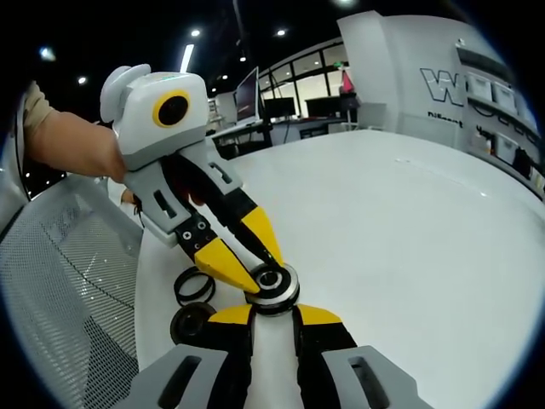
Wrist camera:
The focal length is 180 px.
1. Range to the surface at (196, 110)? Use cm. Leave out the unit.
10.7
2. In this picture, how far from the camera is the surface at (230, 166)? Use cm. Leave out the unit.
14.4
3. The surface at (396, 141): less than 100 centimeters from camera? (Y/N)
Y
4. What's the distance from my viewpoint to the surface at (353, 154)? Use cm. Leave out the unit.
43.9
